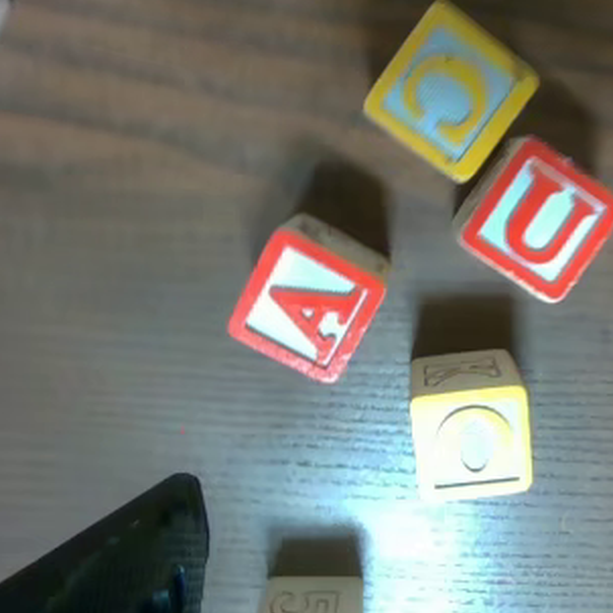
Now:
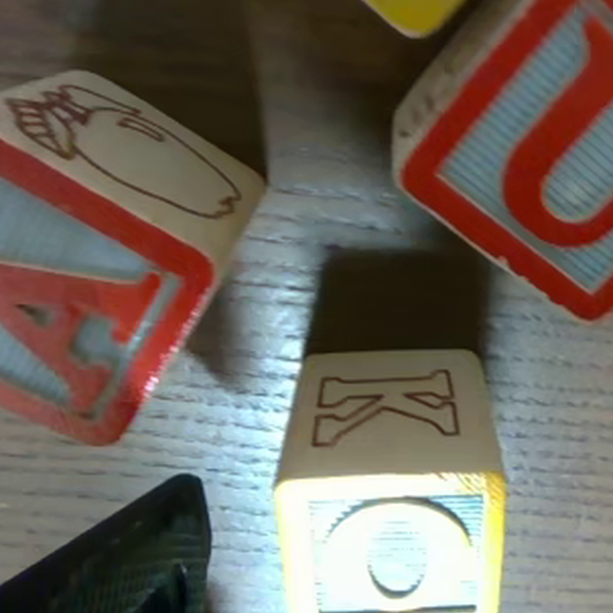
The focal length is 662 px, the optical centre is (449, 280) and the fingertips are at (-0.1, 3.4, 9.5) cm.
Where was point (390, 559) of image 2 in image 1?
[470, 447]
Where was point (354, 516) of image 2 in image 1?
[450, 419]
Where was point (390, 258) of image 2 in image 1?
[453, 298]
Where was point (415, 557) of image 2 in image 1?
[483, 445]
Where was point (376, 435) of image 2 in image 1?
[457, 380]
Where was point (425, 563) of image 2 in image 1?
[489, 449]
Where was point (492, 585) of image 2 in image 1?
[527, 463]
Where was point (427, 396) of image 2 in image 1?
[482, 366]
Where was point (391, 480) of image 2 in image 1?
[468, 395]
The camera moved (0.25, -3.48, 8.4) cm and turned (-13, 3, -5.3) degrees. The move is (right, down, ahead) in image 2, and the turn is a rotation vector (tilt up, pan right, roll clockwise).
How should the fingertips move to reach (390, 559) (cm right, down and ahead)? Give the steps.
Same point in image 1: (470, 447)
Lens distortion: small
Corrected for the turn = (470, 447) rotated by (13, -3, 5.3) degrees = (427, 293)
Parallax in y = 293 - 559 = -266 px
Pixels from centre = 293 - 280 = 13 px
Depth = (focal length * move down - pixels from centre * move ahead) / parallax = (662 * (-3.48) - 13 * 8.4) / (-266) = (-2303.76 - 109.2) / (-266) = -2412.96 / (-266) = 9.1 cm
Right of the camera = (x - centre x) * depth / focal length = (390 - 449) * 9.1 / 662 = -0.8 cm
Down from the camera = (y - centre y) * depth / focal length = (559 - 280) * 9.1 / 662 = 3.8 cm
From the fingertips = (right, down, depth) - fingertips = (-0.8, 3.8, 9.1) - (-0.1, 3.4, 9.5) = (-0.7, 0.4, -0.4) cm
Between the fingers? yes
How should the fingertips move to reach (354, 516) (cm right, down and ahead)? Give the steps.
Same point in image 1: (450, 419)
Lens distortion: small
Corrected for the turn = (450, 419) rotated by (13, -3, 5.3) degrees = (410, 265)
Parallax in y = 265 - 516 = -251 px
Pixels from centre = 265 - 280 = -15 px
Depth = (focal length * move down - pixels from centre * move ahead) / parallax = (662 * (-3.48) - (-15) * 8.4) / (-251) = (-2303.76 - (-126)) / (-251) = -2177.76 / (-251) = 8.7 cm
Right of the camera = (x - centre x) * depth / focal length = (354 - 449) * 8.7 / 662 = -1.2 cm
Down from the camera = (y - centre y) * depth / focal length = (516 - 280) * 8.7 / 662 = 3.1 cm
From the fingertips = (right, down, depth) - fingertips = (-1.2, 3.1, 8.7) - (-0.1, 3.4, 9.5) = (-1.1, -0.3, -0.8) cm
Between the fingers? yes
